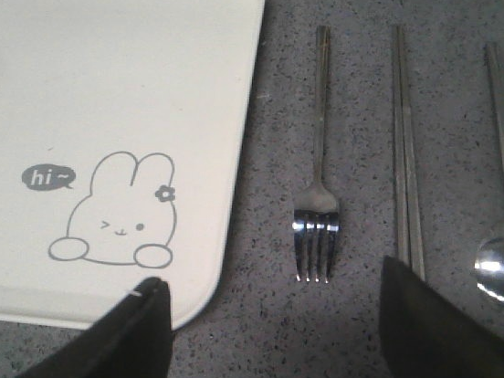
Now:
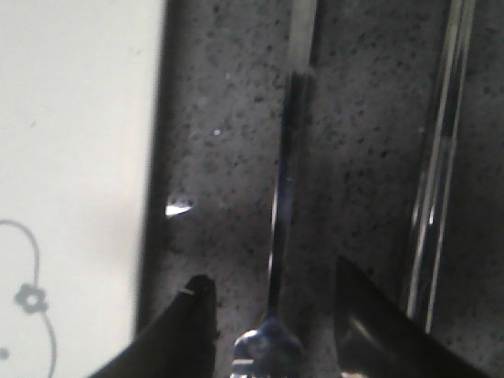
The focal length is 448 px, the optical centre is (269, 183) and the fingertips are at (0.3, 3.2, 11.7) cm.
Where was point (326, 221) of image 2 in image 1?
[344, 153]
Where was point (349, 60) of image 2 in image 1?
[346, 83]
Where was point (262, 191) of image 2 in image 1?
[306, 138]
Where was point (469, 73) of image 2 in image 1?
[410, 85]
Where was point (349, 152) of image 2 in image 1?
[353, 120]
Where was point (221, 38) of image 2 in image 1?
[280, 75]
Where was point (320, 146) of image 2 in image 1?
[336, 117]
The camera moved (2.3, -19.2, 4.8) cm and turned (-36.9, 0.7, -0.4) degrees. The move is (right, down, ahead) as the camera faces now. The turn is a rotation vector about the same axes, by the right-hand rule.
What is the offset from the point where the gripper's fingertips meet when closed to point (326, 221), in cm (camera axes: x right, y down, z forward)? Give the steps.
Match in image 1: (344, 153)
Lens distortion: small
Corrected for the turn = (344, 153) rotated by (36.9, -0.7, 0.4) degrees = (362, -201)
Shift in y = -201 − 221 = -422 px
Pixels from centre = -201 − 183 = -384 px
Depth = (focal length × move down − pixels from centre × move ahead) / shift = (448 × (-19.2) − (-384) × 4.8) / (-422) = (-8601.6 − (-1843.2)) / (-422) = -6758.4 / (-422) = 16.0 cm
Right of the camera = (x − centre x) × depth / focal length = (326 − 269) × 16.0 / 448 = 2.0 cm
Down from the camera = (y − centre y) × depth / focal length = (221 − 183) × 16.0 / 448 = 1.4 cm
Offset = (right, down, depth) − fingertips = (2.0, 1.4, 16.0) − (0.3, 3.2, 11.7) = (1.7, -1.8, 4.3) cm
Between the fingers? no
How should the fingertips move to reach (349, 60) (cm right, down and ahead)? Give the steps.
Match in image 1: (346, 83)
Lens distortion: small
Corrected for the turn = (346, 83) rotated by (36.9, -0.7, 0.4) degrees = (380, -339)
Shift in y = -339 − 60 = -399 px
Pixels from centre = -339 − 183 = -522 px
Depth = (focal length × move down − pixels from centre × move ahead) / shift = (448 × (-19.2) − (-522) × 4.8) / (-399) = (-8601.6 − (-2505.6)) / (-399) = -6096 / (-399) = 15.3 cm
Right of the camera = (x − centre x) × depth / focal length = (349 − 269) × 15.3 / 448 = 2.7 cm
Down from the camera = (y − centre y) × depth / focal length = (60 − 183) × 15.3 / 448 = -4.2 cm
Offset = (right, down, depth) − fingertips = (2.7, -4.2, 15.3) − (0.3, 3.2, 11.7) = (2.4, -7.4, 3.6) cm
Between the fingers? no
